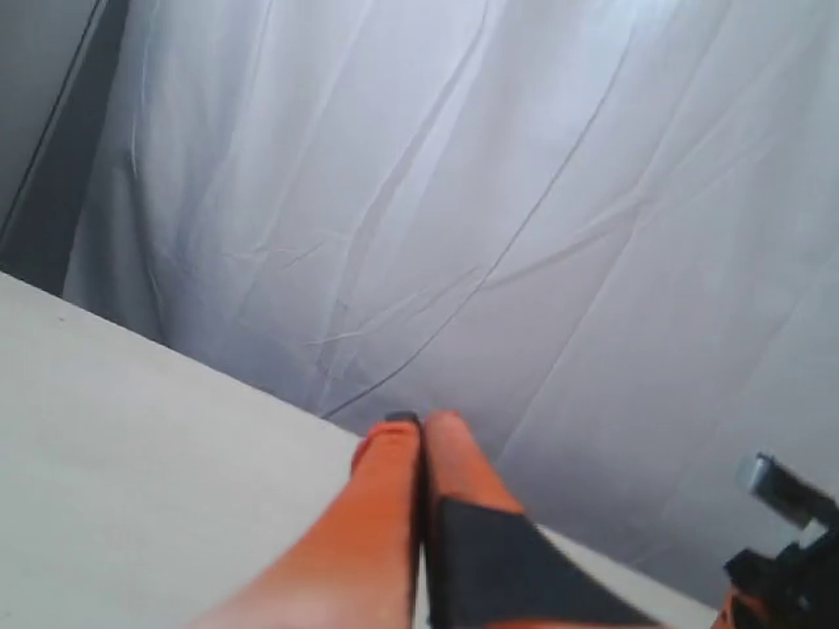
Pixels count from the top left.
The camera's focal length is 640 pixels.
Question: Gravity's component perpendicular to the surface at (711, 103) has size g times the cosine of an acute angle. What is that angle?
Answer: about 87°

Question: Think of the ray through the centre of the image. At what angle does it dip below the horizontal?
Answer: about 12°

